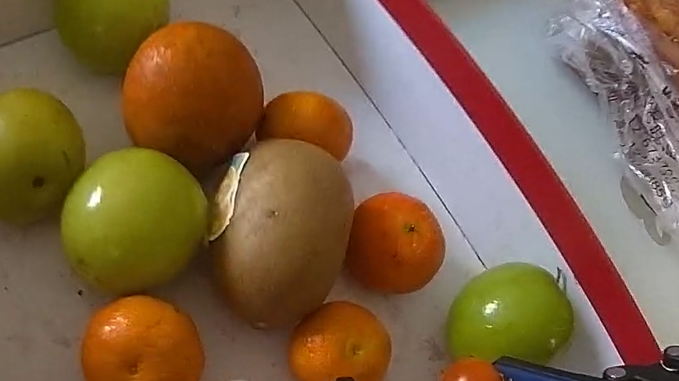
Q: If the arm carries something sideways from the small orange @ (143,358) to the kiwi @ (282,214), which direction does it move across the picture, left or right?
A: Right
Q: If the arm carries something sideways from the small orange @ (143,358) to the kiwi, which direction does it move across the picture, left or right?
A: Right
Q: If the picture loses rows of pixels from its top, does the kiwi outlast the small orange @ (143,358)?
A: No
